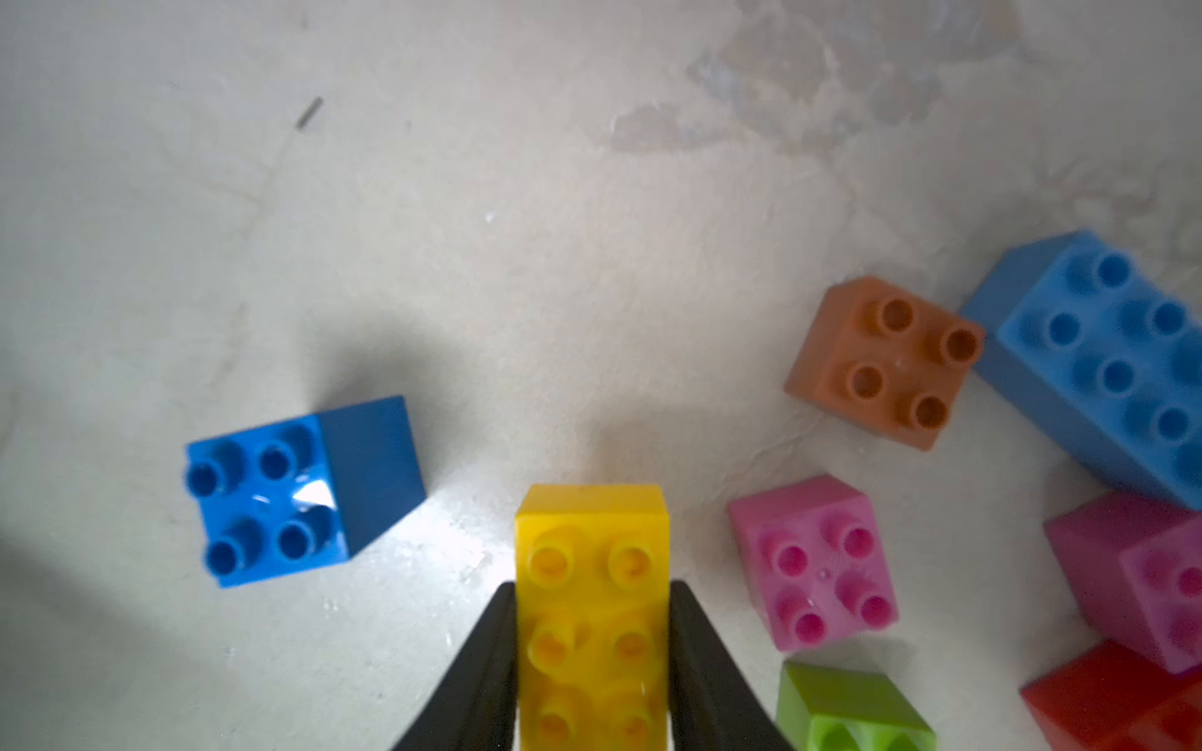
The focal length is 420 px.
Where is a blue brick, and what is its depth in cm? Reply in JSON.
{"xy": [302, 486], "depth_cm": 9.5}
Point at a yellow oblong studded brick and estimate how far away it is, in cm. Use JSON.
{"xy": [590, 546], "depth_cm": 9.0}
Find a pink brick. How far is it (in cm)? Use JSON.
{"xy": [807, 536], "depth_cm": 10.7}
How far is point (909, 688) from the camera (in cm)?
12.7
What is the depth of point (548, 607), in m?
0.09
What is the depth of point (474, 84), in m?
0.13
